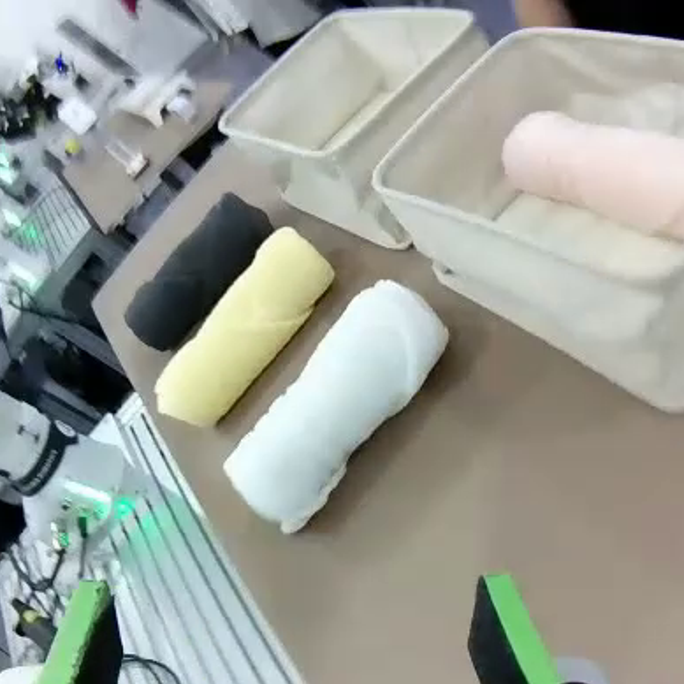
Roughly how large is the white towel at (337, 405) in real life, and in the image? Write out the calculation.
True span ≈ 20.6 cm
Endpoints: (254, 511), (421, 300)
Span in the image = √((421 − 254)² + (511 − 300)²) = 269 px
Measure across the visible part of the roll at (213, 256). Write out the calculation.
True span ≈ 20.7 cm
Endpoints: (141, 338), (255, 209)
Span in the image = √((255 − 141)² + (338 − 209)²) = 172 px
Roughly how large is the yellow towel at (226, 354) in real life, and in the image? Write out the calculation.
True span ≈ 21.3 cm
Endpoints: (177, 418), (311, 246)
Span in the image = √((311 − 177)² + (418 − 246)²) = 218 px
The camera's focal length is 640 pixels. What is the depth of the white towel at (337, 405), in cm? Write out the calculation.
Distance from the camera = focal length × true span ÷ span in the image = 640 × 20.6 ÷ 269 = 49.0 cm
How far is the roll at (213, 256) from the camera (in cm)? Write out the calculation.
Distance from the camera = focal length × true span ÷ span in the image = 640 × 20.7 ÷ 172 = 77.0 cm
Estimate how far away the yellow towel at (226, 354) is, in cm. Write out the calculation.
Distance from the camera = focal length × true span ÷ span in the image = 640 × 21.3 ÷ 218 = 62.5 cm
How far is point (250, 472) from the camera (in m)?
0.493
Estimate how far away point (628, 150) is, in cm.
38.8
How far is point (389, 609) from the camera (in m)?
0.445
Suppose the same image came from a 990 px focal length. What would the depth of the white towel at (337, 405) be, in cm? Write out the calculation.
Distance from the camera = focal length × true span ÷ span in the image = 990 × 20.6 ÷ 269 = 75.8 cm
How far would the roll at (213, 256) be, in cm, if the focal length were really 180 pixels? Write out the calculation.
Distance from the camera = focal length × true span ÷ span in the image = 180 × 20.7 ÷ 172 = 21.7 cm
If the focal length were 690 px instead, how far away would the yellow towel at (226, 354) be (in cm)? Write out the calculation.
Distance from the camera = focal length × true span ÷ span in the image = 690 × 21.3 ÷ 218 = 67.4 cm
